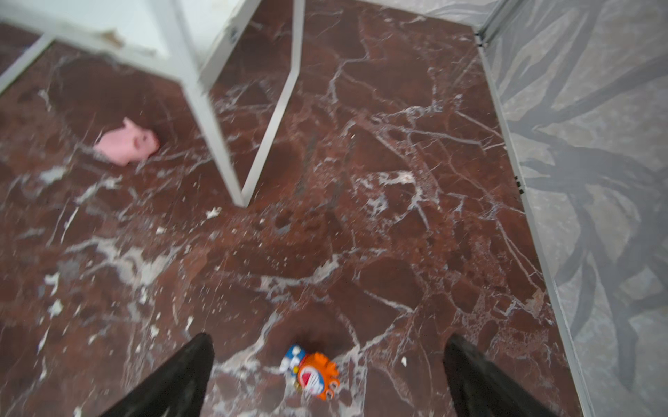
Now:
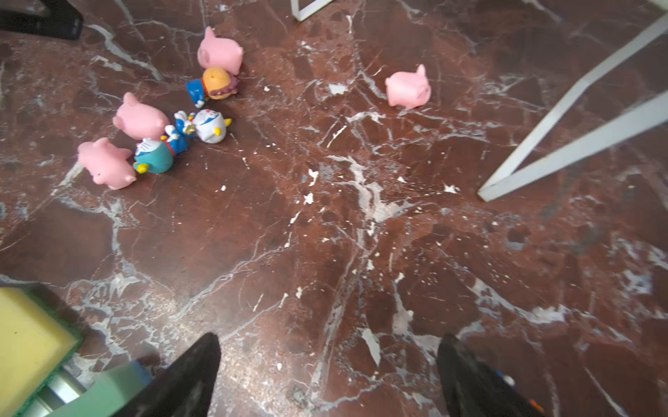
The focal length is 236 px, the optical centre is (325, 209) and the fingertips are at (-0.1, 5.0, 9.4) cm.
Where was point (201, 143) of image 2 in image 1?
out of view
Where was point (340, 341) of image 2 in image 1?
out of view
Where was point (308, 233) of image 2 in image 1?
[68, 344]
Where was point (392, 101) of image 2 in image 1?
[120, 162]
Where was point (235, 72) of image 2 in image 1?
out of view
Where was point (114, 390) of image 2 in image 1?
out of view
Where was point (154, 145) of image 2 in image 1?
out of view
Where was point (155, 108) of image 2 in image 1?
out of view
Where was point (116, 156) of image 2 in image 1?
out of view
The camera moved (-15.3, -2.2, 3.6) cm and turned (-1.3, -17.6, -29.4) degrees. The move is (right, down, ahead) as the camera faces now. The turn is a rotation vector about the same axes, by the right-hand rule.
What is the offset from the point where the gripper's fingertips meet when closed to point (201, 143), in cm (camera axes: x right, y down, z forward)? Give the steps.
In image 1: out of view, so can't triangulate
Estimated depth ≈ 24.0 cm
Right of the camera ≈ -12.6 cm
Down from the camera ≈ -6.3 cm
Offset = (right, down, depth) − fingertips = (-12.6, -6.3, 24.0) − (-0.1, 5.0, 9.4) = (-12.5, -11.3, 14.6) cm
Would closing now pinch that exact spot? no
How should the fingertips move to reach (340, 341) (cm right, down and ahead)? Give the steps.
In image 1: out of view, so can't triangulate
Estimated depth ≈ 19.9 cm
Right of the camera ≈ 1.3 cm
Down from the camera ≈ 10.4 cm
Offset = (right, down, depth) − fingertips = (1.3, 10.4, 19.9) − (-0.1, 5.0, 9.4) = (1.4, 5.4, 10.5) cm
Would closing now pinch that exact spot? no
